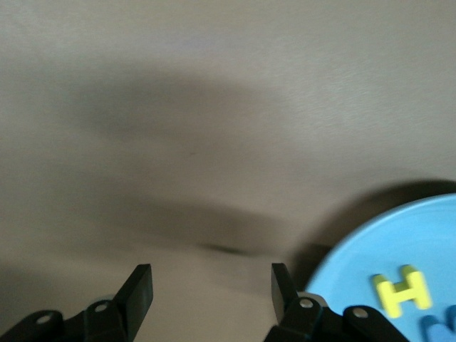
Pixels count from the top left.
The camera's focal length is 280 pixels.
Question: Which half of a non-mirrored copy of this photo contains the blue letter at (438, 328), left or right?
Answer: right

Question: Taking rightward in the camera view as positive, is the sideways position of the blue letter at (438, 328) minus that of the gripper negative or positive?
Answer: positive

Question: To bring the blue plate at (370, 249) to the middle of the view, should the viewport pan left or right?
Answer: right

